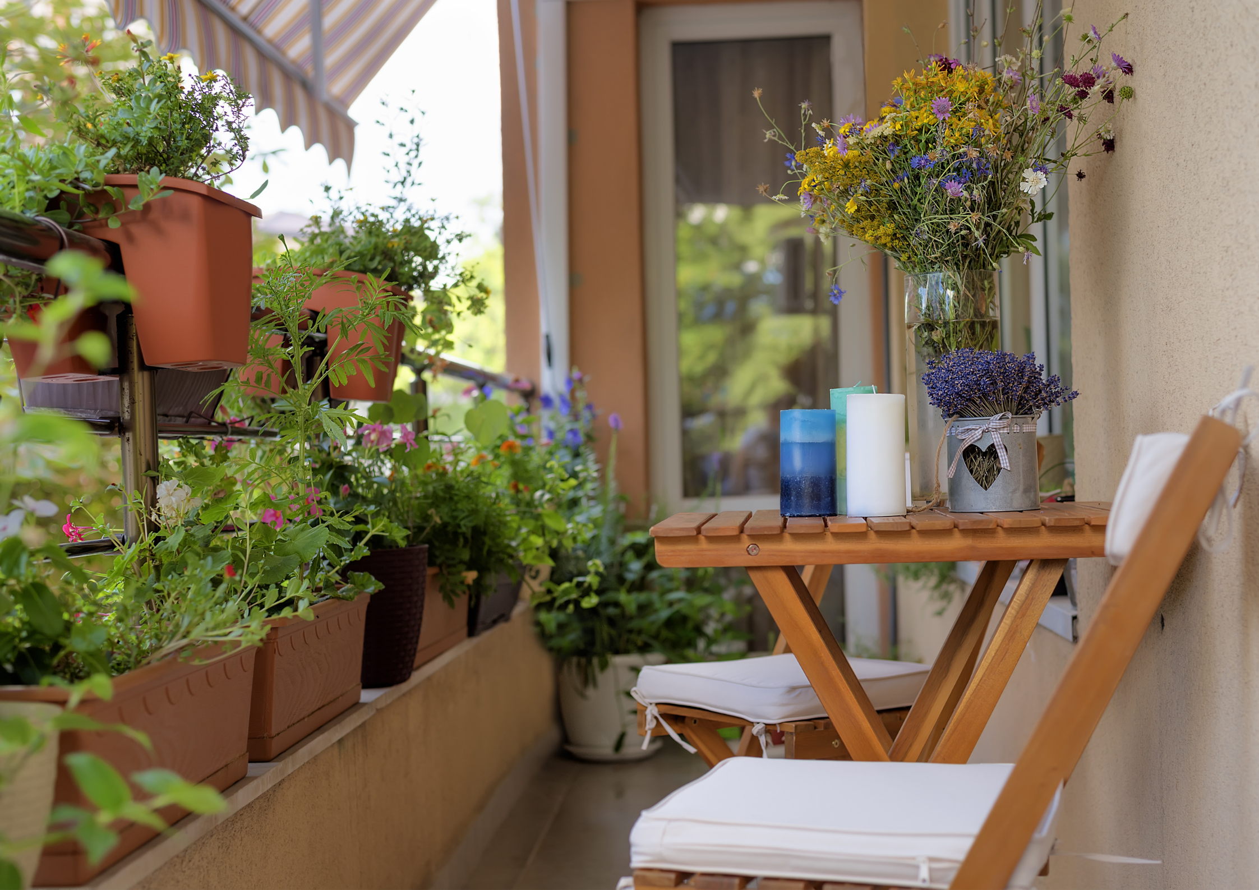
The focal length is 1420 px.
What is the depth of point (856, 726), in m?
1.668
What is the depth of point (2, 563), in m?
1.262
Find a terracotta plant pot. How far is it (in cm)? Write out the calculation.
Pixel: (187, 271)
Endpoints: (164, 180), (212, 369)
Size in pixels = √((212 - 164)² + (369 - 180)²) = 195 px
Physical size ≈ 21.8 cm
Depth = focal length × physical size / size in pixels = 1420 × 21.8 / 195 = 158.7 cm
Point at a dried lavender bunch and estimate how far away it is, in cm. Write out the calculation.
Pixel: (991, 384)
Endpoints: (923, 379), (1078, 393)
Size in pixels = √((1078 - 923)² + (393 - 379)²) = 156 px
Physical size ≈ 18.8 cm
Depth = focal length × physical size / size in pixels = 1420 × 18.8 / 156 = 171.1 cm
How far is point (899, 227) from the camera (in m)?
1.852
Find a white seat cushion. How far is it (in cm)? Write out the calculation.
Pixel: (773, 685)
Endpoints: (637, 687), (922, 685)
Size in pixels = √((922 - 637)² + (687 - 685)²) = 285 px
Physical size ≈ 40.3 cm
Depth = focal length × physical size / size in pixels = 1420 × 40.3 / 285 = 200.8 cm
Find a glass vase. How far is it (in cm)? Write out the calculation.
Pixel: (931, 339)
Endpoints: (916, 502), (958, 273)
Size in pixels = √((958 - 916)² + (502 - 273)²) = 233 px
Physical size ≈ 30.4 cm
Depth = focal length × physical size / size in pixels = 1420 × 30.4 / 233 = 185.3 cm
